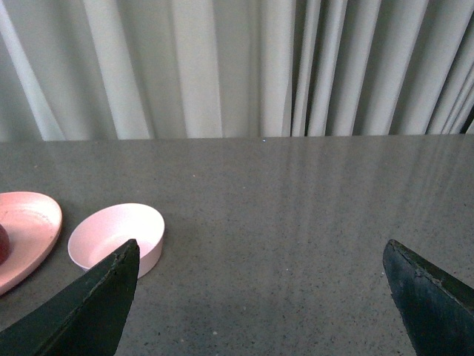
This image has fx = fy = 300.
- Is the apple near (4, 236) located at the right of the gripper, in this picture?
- No
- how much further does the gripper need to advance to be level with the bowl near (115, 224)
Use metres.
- Close to 0.271 metres.
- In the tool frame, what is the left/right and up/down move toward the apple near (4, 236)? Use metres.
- Shift 0.330 metres left and 0.198 metres down.
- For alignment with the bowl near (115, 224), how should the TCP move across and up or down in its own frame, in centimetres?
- Shift 19.0 centimetres left and 20.5 centimetres down.
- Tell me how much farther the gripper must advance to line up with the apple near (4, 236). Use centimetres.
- Something like 23.3 centimetres.
